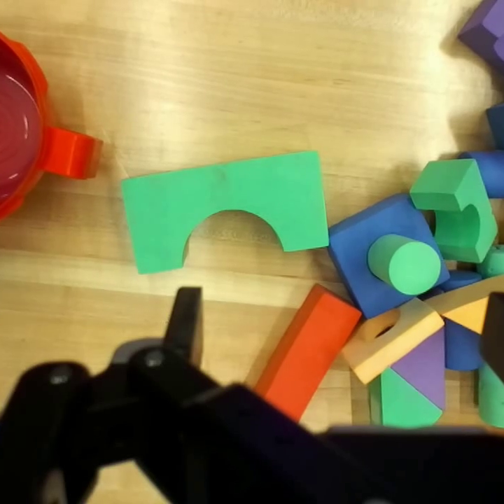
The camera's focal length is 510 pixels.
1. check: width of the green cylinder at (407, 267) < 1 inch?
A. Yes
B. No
B
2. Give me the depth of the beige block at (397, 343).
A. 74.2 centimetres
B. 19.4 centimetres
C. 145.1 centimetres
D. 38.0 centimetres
D
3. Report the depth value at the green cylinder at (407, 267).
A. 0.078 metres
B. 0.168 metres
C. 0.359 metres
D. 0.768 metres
C
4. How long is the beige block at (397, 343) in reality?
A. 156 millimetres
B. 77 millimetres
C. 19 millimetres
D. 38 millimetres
B
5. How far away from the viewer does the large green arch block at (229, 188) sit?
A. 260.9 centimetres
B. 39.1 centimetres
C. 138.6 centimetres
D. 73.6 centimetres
B
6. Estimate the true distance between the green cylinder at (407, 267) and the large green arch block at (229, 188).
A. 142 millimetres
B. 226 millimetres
A
